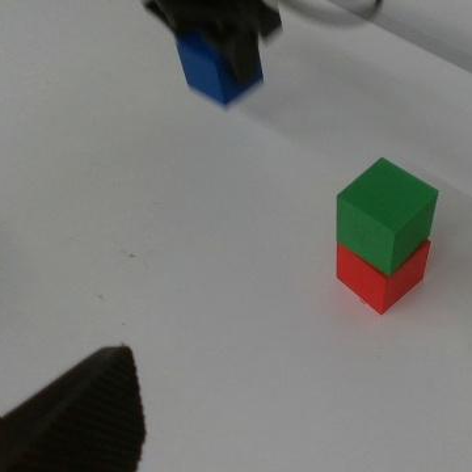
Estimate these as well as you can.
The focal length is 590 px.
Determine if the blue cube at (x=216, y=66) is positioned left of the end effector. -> yep
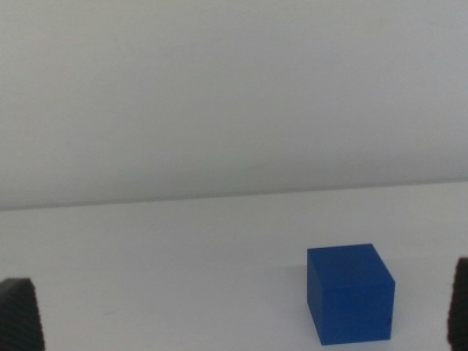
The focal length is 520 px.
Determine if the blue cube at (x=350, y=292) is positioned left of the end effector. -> nope
